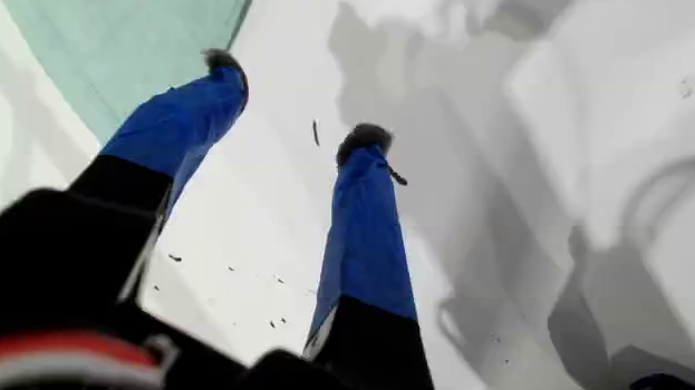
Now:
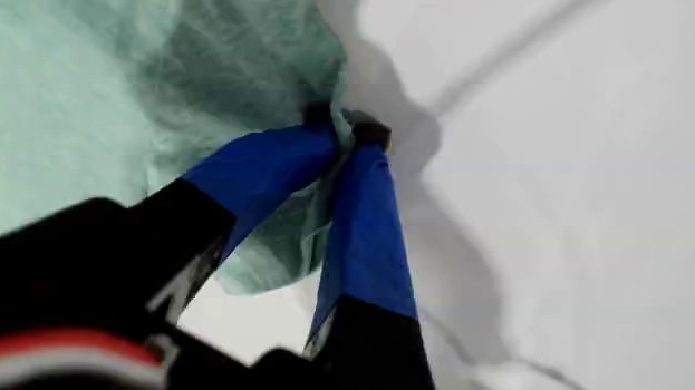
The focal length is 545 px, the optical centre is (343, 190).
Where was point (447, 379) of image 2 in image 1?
[555, 206]
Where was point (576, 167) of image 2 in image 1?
out of view
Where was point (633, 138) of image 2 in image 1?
out of view
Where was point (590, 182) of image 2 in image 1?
out of view
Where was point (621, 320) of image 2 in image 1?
out of view
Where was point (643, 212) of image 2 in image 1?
out of view
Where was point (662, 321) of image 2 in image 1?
out of view
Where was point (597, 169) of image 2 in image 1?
out of view
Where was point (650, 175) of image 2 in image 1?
out of view
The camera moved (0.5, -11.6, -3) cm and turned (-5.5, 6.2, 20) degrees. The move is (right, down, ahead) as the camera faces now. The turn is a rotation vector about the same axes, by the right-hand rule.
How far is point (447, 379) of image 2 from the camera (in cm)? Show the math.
Match in image 1: (555, 206)
Lens distortion: small
Without the rotation = (555, 206) rotated by (5.5, -6.2, -20) degrees = (476, 93)
Parallax in y = 93 - 379 = -286 px
Pixels from centre = 93 - 190 = -97 px
Depth = (focal length * move down - pixels from centre * move ahead) / parallax = (545 * (-11.6) - (-97) * (-3)) / (-286) = (-6322 - 291) / (-286) = -6613 / (-286) = 23.1 cm
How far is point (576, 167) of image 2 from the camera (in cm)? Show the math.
Match in image 1: out of view, so can't triangulate
Depth by eye: about 16.2 cm
